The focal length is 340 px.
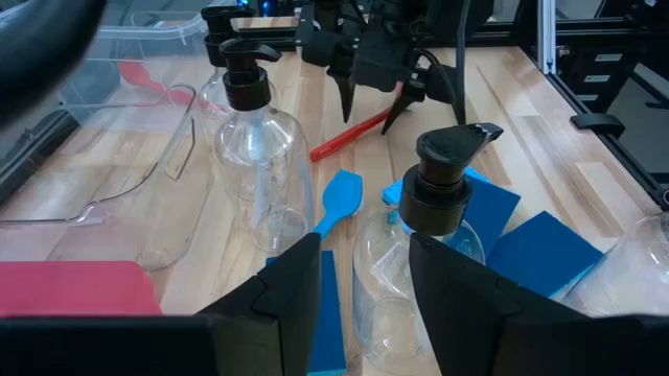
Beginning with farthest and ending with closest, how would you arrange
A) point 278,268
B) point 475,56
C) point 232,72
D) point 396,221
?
1. point 475,56
2. point 232,72
3. point 396,221
4. point 278,268

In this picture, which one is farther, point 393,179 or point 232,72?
point 393,179

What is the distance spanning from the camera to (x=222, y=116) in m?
0.281

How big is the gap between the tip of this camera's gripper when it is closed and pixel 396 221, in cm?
6.4

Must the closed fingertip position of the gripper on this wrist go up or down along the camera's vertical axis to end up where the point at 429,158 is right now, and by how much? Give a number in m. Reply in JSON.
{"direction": "up", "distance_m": 0.032}

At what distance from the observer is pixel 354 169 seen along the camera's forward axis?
15.58 inches

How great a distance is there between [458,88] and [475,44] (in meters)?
0.319

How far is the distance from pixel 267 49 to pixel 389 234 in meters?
0.134

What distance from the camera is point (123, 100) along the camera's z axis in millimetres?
439

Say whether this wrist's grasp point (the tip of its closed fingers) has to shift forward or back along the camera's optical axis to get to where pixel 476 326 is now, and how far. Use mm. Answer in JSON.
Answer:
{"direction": "back", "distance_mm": 43}

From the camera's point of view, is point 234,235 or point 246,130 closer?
point 246,130

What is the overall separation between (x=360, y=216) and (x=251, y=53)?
7.62 inches

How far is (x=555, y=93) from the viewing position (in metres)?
0.498

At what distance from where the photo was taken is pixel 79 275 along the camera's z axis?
0.199 meters

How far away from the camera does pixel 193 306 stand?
0.932 feet

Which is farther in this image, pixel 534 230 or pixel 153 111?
pixel 153 111

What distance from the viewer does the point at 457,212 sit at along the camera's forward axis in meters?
0.147

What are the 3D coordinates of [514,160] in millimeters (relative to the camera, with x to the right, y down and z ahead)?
(210, -36, 398)

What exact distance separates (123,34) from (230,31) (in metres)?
0.175

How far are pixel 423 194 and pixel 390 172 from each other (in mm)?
244

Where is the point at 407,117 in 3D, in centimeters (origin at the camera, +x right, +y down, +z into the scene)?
(9.7, -10.1, 46.5)

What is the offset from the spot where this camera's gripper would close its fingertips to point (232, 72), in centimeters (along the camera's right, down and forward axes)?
(-7.7, -9.5, 10.6)

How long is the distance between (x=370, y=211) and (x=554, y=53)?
0.442 meters

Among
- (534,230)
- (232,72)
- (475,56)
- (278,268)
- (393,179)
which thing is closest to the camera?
(278,268)

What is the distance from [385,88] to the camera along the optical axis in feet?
1.121

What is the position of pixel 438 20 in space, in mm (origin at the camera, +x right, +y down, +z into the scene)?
(91, -152, 300)

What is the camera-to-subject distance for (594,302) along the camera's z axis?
255 millimetres
